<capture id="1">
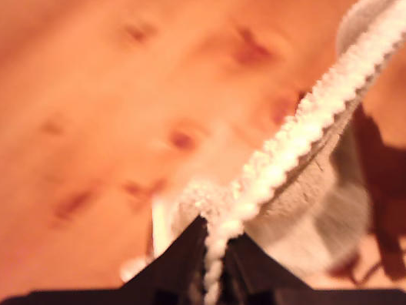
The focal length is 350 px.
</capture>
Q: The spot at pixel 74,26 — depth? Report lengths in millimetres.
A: The spot at pixel 74,26 is at a depth of 416 millimeters.
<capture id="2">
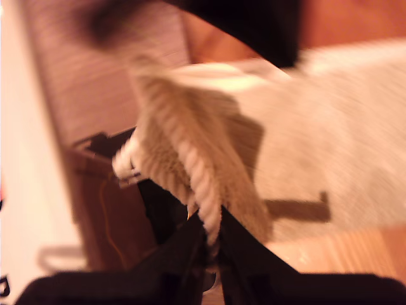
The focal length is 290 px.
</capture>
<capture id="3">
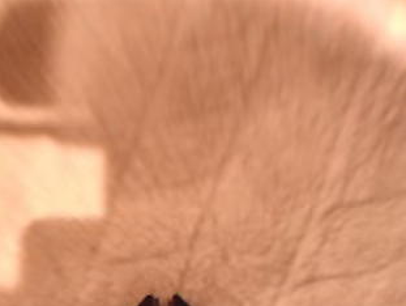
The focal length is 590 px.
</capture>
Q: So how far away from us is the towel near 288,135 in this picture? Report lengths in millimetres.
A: The range from the camera to the towel near 288,135 is 147 millimeters.
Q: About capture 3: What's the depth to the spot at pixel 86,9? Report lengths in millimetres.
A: The spot at pixel 86,9 is at a depth of 157 millimeters.
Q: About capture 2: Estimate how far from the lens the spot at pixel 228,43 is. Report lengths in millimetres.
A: Relative to the camera, the spot at pixel 228,43 sits at a depth of 239 millimeters.
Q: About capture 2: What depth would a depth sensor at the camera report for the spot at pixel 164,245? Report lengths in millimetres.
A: The camera is separated from the spot at pixel 164,245 by 93 millimeters.
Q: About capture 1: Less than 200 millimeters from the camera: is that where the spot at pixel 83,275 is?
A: No
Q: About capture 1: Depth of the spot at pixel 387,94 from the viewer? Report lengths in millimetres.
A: The camera depth at the spot at pixel 387,94 is 354 millimeters.
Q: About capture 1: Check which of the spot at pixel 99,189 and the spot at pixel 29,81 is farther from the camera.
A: Comparing the spot at pixel 99,189 with the spot at pixel 29,81, the object at greater depth is the spot at pixel 29,81.
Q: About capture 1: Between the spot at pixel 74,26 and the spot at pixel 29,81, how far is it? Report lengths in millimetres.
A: Measured point to point, the spot at pixel 29,81 and the spot at pixel 74,26 are 86 millimeters apart.
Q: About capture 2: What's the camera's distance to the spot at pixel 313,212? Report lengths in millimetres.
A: The range from the camera to the spot at pixel 313,212 is 218 millimeters.
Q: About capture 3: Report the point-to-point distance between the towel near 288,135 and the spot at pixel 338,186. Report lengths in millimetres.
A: The segment joining the towel near 288,135 and the spot at pixel 338,186 has a length of 17 millimeters.
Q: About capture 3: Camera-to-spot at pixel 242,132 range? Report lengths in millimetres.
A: The spot at pixel 242,132 sits 148 millimeters from the camera.
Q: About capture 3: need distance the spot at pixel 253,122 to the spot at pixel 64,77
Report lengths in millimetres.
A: The 3D distance between the spot at pixel 253,122 and the spot at pixel 64,77 comes to 51 millimeters.
